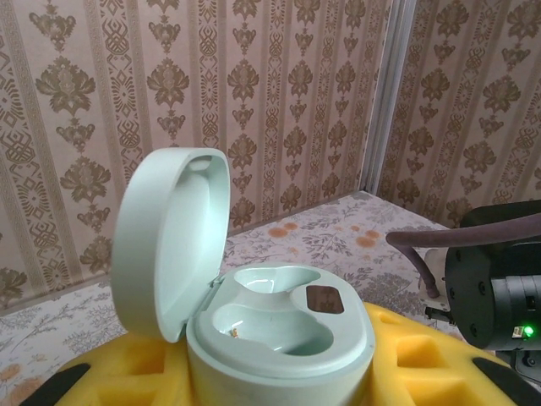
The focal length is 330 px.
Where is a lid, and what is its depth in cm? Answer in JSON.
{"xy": [188, 241], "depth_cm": 8.9}
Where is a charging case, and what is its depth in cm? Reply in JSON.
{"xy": [279, 333], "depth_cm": 7.1}
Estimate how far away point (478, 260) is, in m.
0.157
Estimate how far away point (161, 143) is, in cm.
54.9
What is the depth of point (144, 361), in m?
0.066
